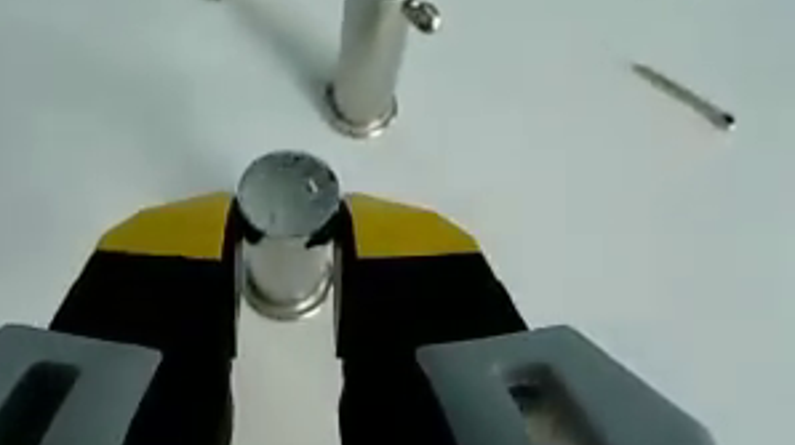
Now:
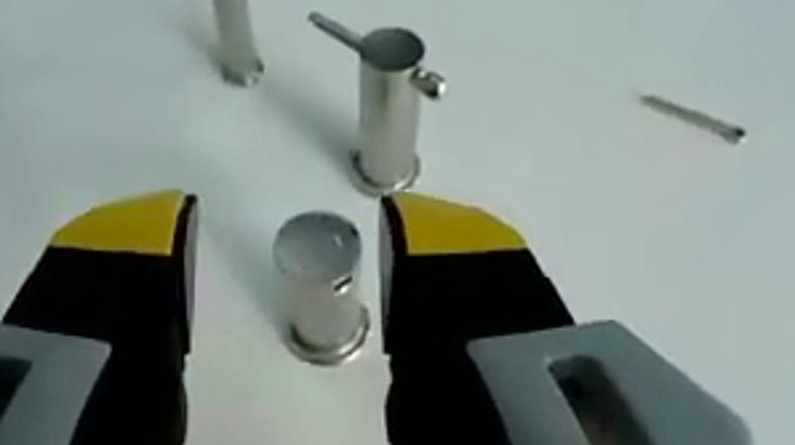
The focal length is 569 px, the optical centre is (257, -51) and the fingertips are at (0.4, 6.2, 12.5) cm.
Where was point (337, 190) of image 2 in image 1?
[310, 126]
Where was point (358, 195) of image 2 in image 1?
[332, 134]
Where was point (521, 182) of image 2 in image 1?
[499, 139]
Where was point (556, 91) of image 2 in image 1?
[545, 46]
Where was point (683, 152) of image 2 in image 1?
[668, 131]
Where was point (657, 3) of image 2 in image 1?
out of view
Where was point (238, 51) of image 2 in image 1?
out of view
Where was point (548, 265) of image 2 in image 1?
[500, 265]
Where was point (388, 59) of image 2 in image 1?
out of view
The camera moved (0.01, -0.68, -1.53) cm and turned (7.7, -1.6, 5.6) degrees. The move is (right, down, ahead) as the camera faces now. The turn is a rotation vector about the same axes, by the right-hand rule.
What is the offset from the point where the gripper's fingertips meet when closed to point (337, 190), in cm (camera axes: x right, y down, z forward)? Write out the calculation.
In image 1: (310, 126)
Lens distortion: too large to triangulate
Depth ~ 19.1 cm
Right of the camera ~ 2.9 cm
Down from the camera ~ 8.7 cm
Offset = (right, down, depth) - fingertips = (2.9, 8.7, 19.1) - (0.4, 6.2, 12.5) = (2.5, 2.5, 6.6) cm
Between the fingers? no
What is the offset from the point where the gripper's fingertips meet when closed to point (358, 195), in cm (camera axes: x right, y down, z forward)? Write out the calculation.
In image 1: (332, 134)
Lens distortion: too large to triangulate
Depth ~ 18.8 cm
Right of the camera ~ 3.6 cm
Down from the camera ~ 8.9 cm
Offset = (right, down, depth) - fingertips = (3.6, 8.9, 18.8) - (0.4, 6.2, 12.5) = (3.2, 2.7, 6.3) cm
Between the fingers? no
